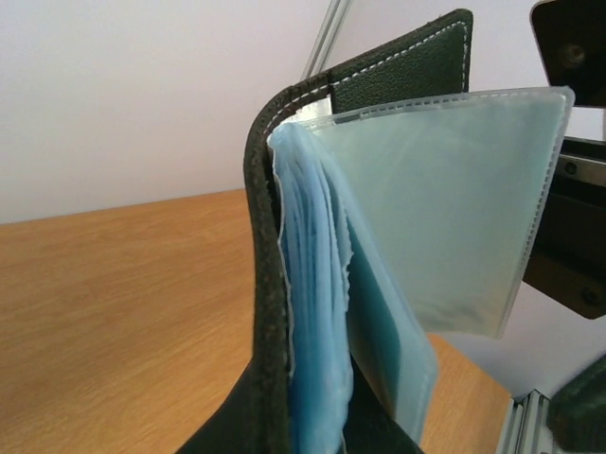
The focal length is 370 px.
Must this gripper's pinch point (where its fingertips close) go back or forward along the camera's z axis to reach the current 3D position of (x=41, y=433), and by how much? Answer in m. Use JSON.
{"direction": "forward", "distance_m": 0.252}

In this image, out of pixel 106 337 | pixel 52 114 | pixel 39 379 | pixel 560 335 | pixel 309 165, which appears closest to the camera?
pixel 309 165

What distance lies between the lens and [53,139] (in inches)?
20.27

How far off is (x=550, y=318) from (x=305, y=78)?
0.68 meters

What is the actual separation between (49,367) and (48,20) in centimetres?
39.6

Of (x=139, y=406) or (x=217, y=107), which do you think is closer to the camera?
(x=139, y=406)

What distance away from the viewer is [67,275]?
501 mm

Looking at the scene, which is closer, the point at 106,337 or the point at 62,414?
the point at 62,414

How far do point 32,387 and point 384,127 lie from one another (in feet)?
1.47

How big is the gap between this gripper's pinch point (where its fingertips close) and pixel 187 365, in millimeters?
420

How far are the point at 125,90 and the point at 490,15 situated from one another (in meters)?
0.60

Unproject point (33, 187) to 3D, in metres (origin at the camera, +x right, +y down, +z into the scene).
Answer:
(-0.387, -0.053, 0.533)

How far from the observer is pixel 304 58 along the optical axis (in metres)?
0.79

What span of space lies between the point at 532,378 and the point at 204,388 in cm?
61.0

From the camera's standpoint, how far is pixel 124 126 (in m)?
0.58

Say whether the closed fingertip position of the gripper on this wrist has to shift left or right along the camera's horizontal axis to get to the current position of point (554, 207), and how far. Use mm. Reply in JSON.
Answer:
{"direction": "right", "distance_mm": 107}

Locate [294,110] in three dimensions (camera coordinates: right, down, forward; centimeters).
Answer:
(-0.1, -2.7, 8.6)

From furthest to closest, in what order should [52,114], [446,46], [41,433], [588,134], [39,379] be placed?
[588,134] → [52,114] → [39,379] → [41,433] → [446,46]

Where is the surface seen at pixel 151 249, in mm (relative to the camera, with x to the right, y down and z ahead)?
(-245, 41, 608)

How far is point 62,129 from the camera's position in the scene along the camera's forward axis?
514 mm

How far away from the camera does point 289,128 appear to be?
0.08 meters

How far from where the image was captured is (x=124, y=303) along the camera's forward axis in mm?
501

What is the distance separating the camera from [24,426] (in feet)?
1.14

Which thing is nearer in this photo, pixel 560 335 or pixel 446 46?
pixel 446 46

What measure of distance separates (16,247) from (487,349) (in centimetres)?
81.9

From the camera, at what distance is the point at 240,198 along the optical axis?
864 mm

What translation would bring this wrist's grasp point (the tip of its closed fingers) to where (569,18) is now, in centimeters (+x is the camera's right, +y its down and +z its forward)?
(9.5, -10.7, 3.5)
